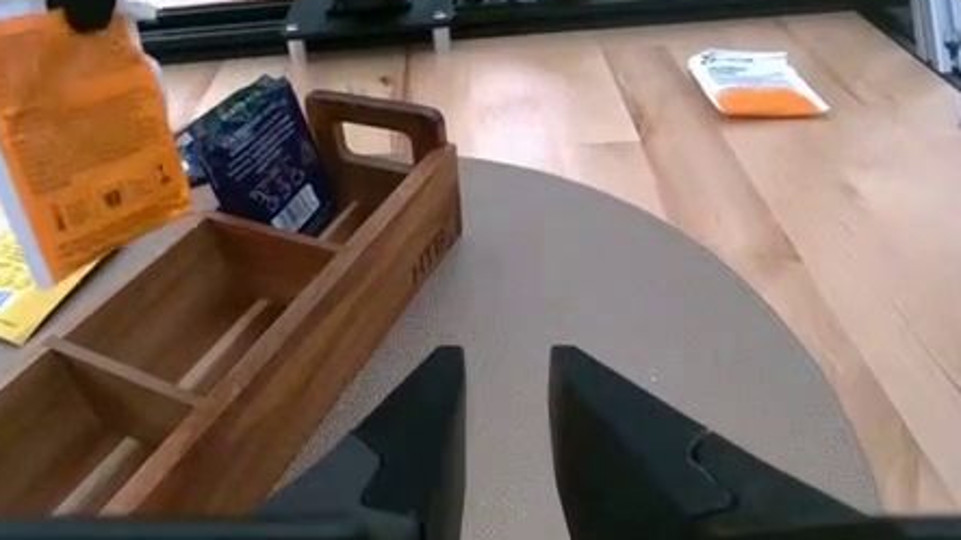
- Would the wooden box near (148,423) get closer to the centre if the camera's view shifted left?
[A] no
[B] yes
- B
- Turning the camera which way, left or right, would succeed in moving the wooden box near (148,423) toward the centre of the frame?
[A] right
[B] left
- B
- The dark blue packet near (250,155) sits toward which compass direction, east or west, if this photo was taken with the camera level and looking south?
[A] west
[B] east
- B
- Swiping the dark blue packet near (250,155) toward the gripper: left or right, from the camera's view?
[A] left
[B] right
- B
